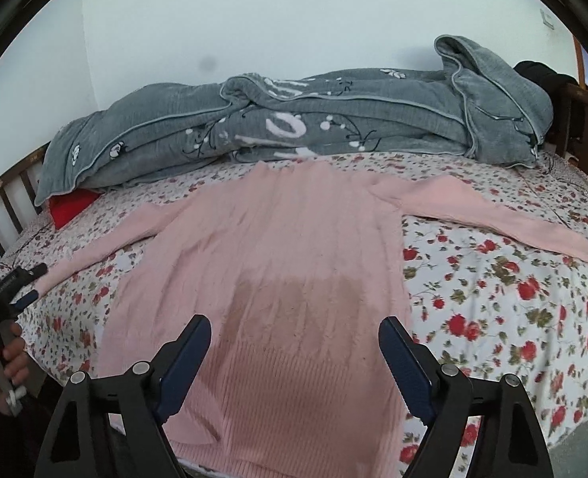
**I'd like the distance from the camera to the point at <358, 366>. A rough figure will do. Don't use digits.**
one hundred sixty millimetres

**The point at <115, 300> farther than the point at <356, 390> by? A rough figure will do. Don't use digits.**
ninety-nine millimetres

**The point at <370, 422> is how far from the camera? A rough figure will do. Don't use digits.**
one hundred thirty-one millimetres

**Which has the larger depth value, the point at <437, 168> or the point at <334, 433>?**
the point at <437, 168>

**Estimate the distance from the camera to the point at <399, 113>. A rough figure will do. Don't use digits.**
four hundred sixty-eight millimetres

**How far do you reckon the point at <358, 366> is from the point at <399, 113>? A rough figure will do. Don't use digits.**
five hundred twenty-six millimetres

**Distance between the point at <115, 300> and the point at <370, 422> please
A rough figure will do. Don't use digits.**
three hundred thirteen millimetres

**Please compute the straight-line distance between the point at <334, 433> and the point at <356, 390>. A rough figure will do. Don't use digits.**
thirty-seven millimetres

